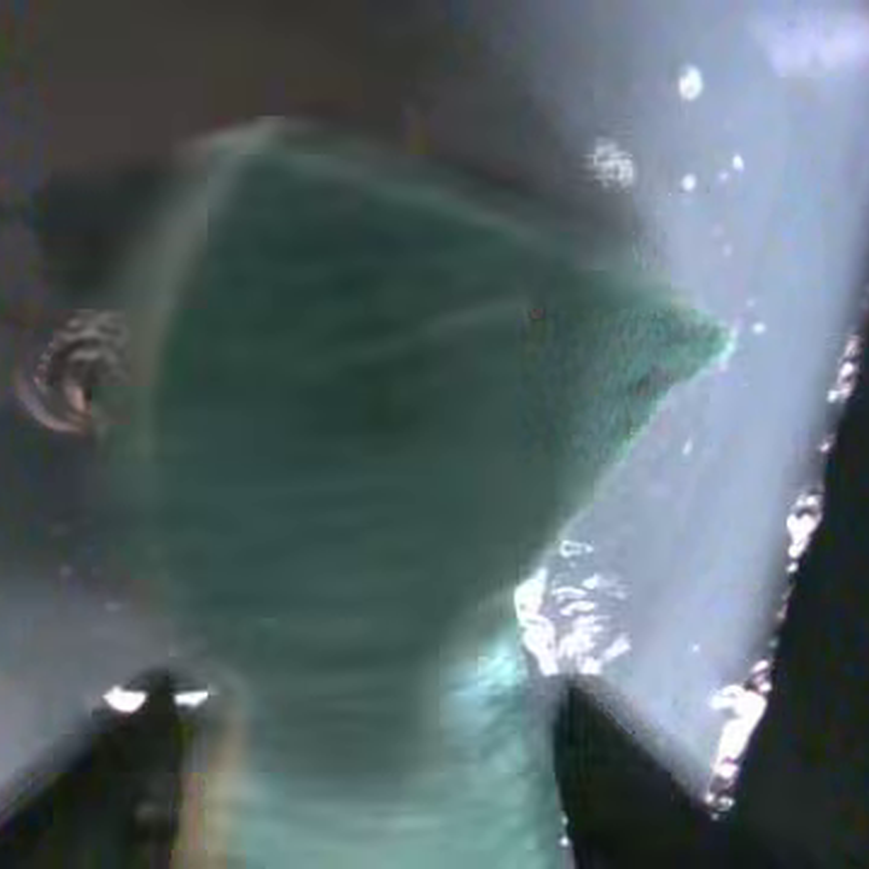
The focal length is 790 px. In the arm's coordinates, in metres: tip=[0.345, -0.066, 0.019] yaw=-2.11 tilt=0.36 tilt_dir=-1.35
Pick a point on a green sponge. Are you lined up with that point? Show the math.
Green sponge: pixel (387, 459)
Going straight down, the gripper lands at: (323, 632)
Error right in the image ≈ 0.010 m
Error up in the image ≈ 0.026 m
Image right, in the arm's axes = (cos(yaw), sin(yaw)) = (cos(-2.11), sin(-2.11)) = (-0.513, -0.858)
Image up, in the arm's axes = (-sin(yaw), cos(yaw)) = (0.858, -0.513)
Move = error right × image right + error up × image up = 0.010 × (-0.513, -0.858) + 0.026 × (0.858, -0.513) = (0.017, -0.022) m
Goal = tip + move = (0.345, -0.066) + (0.017, -0.022) = (0.362, -0.088) m
Distance to move = √(0.017² + (-0.022)²) = 0.028 m
Lined up (within 0.02 m)? 0.028 ≥ 0.02, so no
